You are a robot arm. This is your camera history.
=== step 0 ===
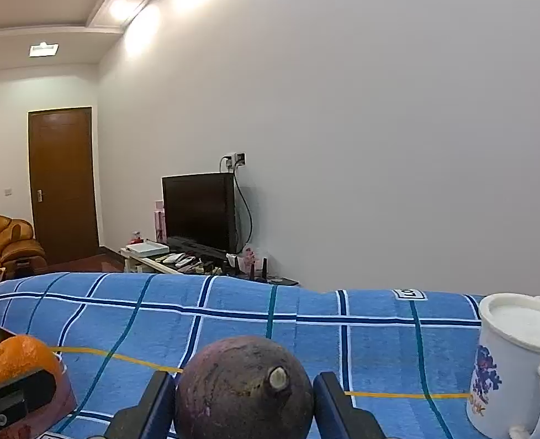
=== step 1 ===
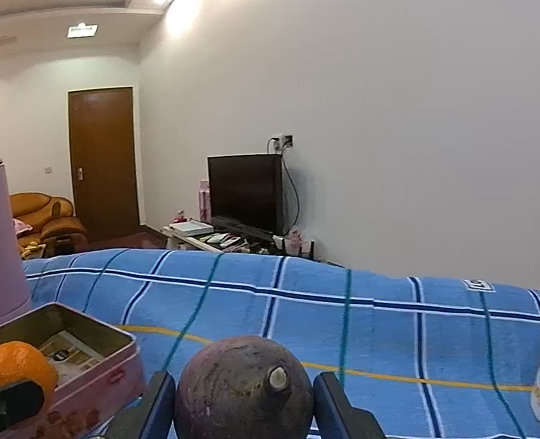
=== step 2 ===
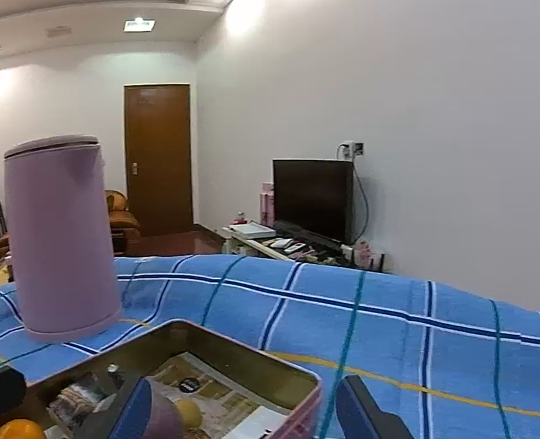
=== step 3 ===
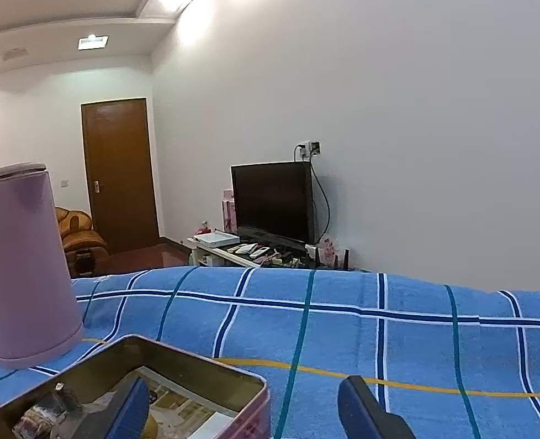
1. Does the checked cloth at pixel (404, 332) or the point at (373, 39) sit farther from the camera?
the point at (373, 39)
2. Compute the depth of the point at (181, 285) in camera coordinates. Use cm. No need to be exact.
39 cm
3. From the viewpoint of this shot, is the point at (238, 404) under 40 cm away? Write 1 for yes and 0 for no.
1
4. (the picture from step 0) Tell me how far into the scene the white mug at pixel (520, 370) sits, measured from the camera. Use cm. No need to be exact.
17 cm
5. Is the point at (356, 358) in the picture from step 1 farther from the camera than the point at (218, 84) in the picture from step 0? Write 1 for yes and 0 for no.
0
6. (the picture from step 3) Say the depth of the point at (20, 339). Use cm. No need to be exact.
29 cm
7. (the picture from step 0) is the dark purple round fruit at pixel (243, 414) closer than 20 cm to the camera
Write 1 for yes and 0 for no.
1
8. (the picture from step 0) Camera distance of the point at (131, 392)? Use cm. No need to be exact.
25 cm
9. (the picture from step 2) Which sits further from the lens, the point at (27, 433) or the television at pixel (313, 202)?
the television at pixel (313, 202)
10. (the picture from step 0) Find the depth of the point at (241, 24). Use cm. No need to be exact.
181 cm
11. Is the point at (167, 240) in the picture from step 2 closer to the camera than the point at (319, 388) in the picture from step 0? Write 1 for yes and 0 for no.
0
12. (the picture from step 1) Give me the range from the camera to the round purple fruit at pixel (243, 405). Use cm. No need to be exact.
9 cm
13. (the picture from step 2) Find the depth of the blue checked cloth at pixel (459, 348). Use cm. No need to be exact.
27 cm
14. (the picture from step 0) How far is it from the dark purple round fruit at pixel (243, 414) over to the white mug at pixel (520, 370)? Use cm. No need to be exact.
21 cm
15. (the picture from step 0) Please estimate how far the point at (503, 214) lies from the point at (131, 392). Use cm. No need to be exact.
116 cm
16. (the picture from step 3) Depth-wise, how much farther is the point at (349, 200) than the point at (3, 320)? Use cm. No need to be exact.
143 cm
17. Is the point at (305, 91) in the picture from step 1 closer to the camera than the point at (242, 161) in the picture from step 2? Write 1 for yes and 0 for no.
1
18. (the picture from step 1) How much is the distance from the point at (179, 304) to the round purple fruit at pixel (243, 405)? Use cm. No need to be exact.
28 cm
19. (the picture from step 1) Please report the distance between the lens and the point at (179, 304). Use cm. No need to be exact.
35 cm
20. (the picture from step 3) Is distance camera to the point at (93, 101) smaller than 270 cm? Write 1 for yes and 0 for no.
0
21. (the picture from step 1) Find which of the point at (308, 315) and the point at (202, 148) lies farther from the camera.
the point at (202, 148)
